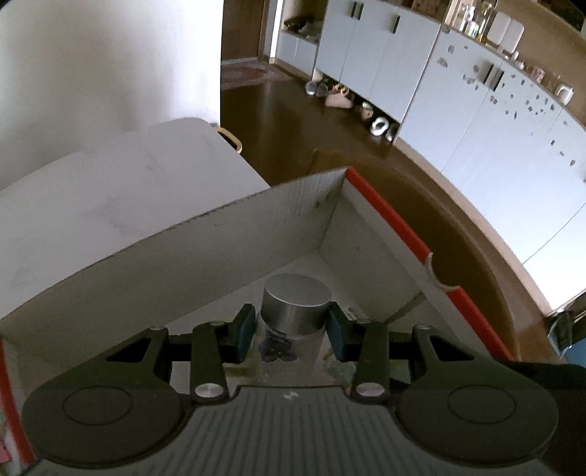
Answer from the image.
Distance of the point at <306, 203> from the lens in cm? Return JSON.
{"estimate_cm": 19.2}
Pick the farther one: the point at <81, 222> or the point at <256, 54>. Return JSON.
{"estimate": "point at <256, 54>"}
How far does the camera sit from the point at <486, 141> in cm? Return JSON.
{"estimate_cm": 114.6}
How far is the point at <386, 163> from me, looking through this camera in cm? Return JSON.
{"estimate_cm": 161.9}
